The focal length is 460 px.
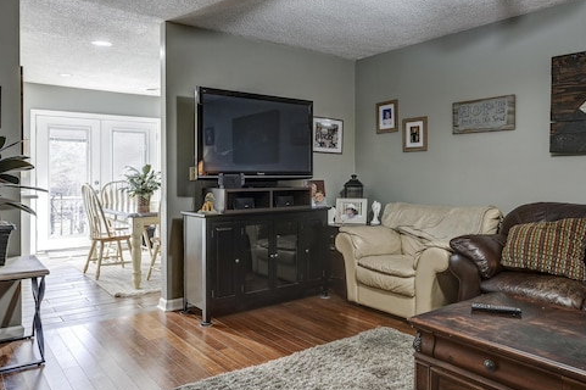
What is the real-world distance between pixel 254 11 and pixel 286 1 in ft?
1.10

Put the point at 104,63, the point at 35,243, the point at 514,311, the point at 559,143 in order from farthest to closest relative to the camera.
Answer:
the point at 35,243
the point at 104,63
the point at 559,143
the point at 514,311

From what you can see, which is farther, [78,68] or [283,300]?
[78,68]

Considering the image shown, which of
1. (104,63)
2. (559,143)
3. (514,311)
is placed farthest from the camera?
(104,63)

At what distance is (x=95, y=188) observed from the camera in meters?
6.84

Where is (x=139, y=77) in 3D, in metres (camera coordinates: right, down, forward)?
(-2.02, -1.55, 6.00)

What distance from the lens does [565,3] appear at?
3496 millimetres

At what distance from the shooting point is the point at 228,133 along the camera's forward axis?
3.91 metres

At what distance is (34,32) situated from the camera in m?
4.13

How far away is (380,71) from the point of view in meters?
4.94

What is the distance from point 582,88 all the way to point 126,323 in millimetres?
3851

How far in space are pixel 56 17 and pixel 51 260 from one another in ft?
11.7

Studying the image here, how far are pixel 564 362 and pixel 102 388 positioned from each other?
2.18 metres

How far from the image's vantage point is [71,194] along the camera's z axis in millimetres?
6667

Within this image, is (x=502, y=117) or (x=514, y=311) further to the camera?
(x=502, y=117)

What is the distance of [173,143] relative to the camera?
393 cm

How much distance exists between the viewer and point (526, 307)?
2.28 meters

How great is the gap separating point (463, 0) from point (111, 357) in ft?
11.4

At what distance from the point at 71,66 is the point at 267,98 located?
277cm

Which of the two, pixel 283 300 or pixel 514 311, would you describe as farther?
pixel 283 300

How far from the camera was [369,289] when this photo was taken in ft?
12.6

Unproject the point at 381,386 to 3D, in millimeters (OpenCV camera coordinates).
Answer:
(468, 1011, 2454)

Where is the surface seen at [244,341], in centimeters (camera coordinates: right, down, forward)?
(-34, 101, 317)
